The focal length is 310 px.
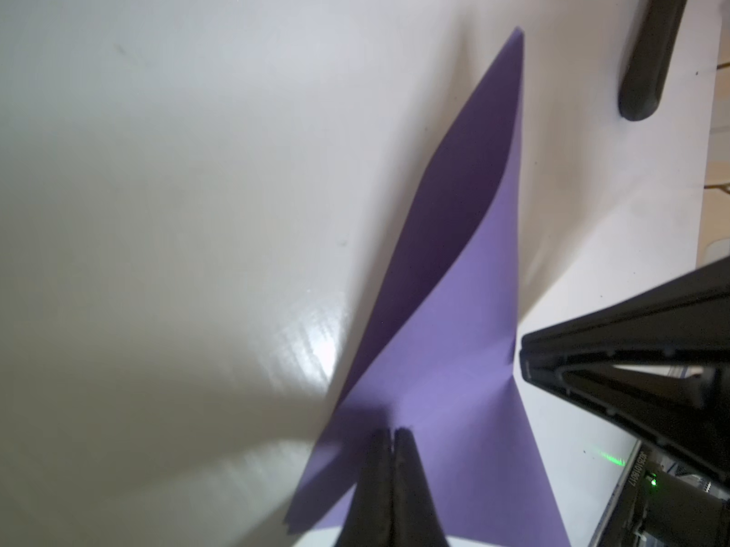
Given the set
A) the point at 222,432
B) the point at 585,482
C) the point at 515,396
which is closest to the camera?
the point at 222,432

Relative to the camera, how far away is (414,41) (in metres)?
0.081

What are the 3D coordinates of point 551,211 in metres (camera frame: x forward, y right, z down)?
(0.138, 0.089, -0.028)

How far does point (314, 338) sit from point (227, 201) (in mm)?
37

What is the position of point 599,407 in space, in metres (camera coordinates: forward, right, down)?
(0.118, 0.097, 0.052)

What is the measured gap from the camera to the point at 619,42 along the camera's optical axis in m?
0.157

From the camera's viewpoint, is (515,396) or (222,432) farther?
(515,396)

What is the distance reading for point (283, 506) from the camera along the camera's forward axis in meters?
0.084

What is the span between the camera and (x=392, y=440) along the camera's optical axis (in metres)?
0.090

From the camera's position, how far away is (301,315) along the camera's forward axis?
0.257 feet

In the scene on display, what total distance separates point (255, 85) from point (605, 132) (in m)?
0.191

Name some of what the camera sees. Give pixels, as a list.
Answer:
- paper (458,294)

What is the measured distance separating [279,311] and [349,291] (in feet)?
0.063

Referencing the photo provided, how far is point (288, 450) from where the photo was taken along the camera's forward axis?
0.272 feet

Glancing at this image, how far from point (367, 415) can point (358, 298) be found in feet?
0.108

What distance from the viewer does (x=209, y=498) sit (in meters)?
0.074

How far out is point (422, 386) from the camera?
0.100 m

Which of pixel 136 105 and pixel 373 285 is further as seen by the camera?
pixel 373 285
